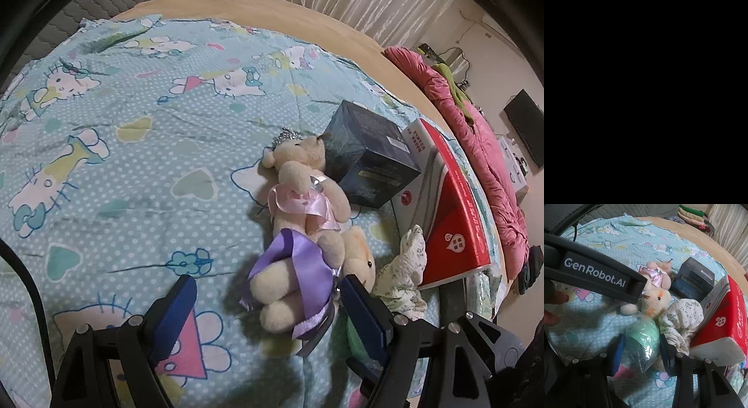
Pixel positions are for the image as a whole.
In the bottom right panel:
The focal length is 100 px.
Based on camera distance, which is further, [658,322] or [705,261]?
[705,261]

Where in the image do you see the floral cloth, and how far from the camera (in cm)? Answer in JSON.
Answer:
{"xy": [682, 320], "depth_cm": 11.1}

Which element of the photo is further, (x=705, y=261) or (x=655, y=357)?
(x=705, y=261)

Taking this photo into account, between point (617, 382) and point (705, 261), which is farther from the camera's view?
point (705, 261)

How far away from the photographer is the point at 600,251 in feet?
0.695

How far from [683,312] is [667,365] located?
0.214 ft

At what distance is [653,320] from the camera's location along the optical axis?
136mm

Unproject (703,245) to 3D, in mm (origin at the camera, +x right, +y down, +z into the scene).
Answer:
(398, -419, 480)

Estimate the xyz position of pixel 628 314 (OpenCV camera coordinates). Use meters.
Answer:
(-0.026, 0.014, 0.147)

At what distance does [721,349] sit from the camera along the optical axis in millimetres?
88

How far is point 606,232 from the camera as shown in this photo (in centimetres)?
28.4

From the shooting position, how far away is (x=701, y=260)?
336mm

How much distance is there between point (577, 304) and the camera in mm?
137

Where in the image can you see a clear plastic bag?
[644, 340]

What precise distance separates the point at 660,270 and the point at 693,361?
0.164 m

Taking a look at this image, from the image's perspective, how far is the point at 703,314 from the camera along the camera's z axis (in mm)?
169

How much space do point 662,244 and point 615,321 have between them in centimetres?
30.5

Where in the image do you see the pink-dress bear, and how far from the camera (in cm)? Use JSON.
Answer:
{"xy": [657, 276], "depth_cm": 17.0}

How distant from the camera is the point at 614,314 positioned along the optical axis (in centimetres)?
14.3

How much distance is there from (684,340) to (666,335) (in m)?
0.032
